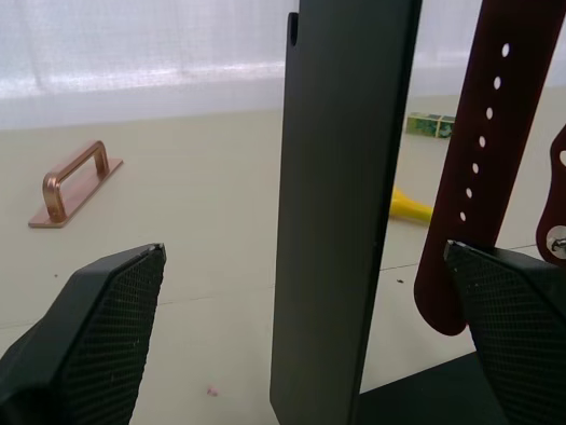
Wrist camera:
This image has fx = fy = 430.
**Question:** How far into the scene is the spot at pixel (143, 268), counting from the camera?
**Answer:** About 88 mm.

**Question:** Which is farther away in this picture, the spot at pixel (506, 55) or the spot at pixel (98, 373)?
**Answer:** The spot at pixel (506, 55).

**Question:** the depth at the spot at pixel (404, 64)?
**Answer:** About 63 mm.

